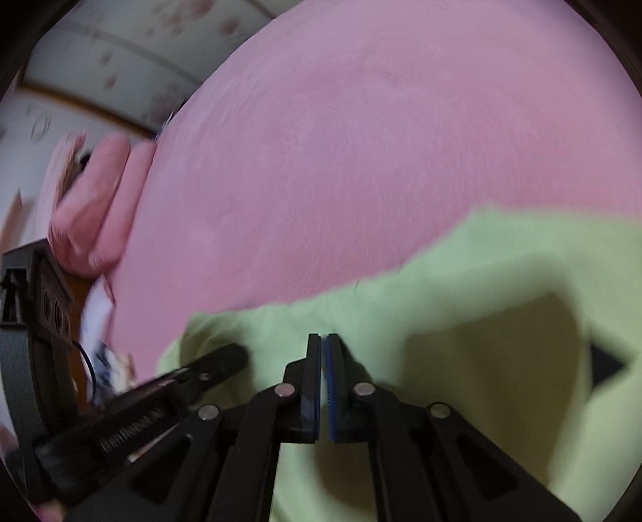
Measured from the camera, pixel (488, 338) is 7.5 cm away.
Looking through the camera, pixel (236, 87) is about 38.5 cm away.
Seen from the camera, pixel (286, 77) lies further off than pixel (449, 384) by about 16.7 cm.
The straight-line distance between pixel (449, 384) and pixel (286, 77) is 36.0 cm.
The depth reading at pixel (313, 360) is 9.6 cm.
